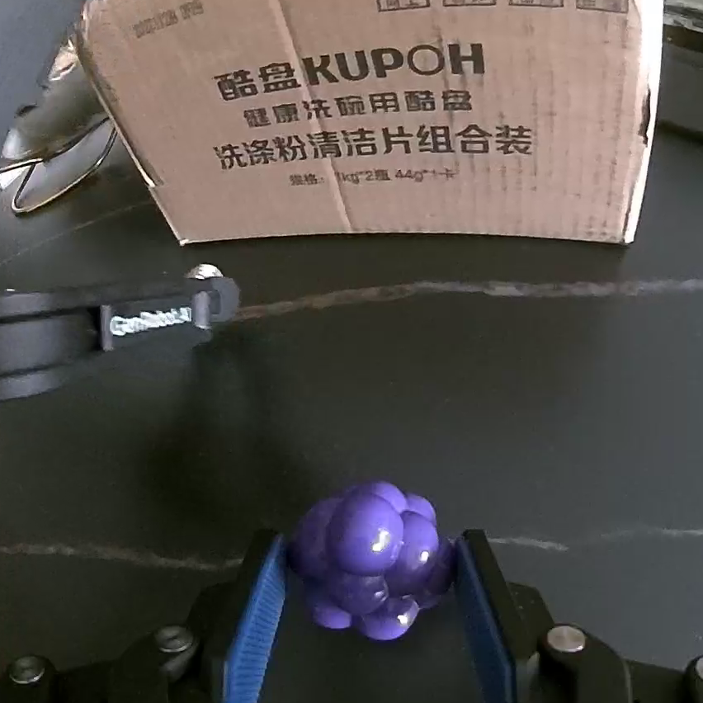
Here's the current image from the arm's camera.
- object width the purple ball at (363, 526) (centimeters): 1.5
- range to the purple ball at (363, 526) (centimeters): 9.8
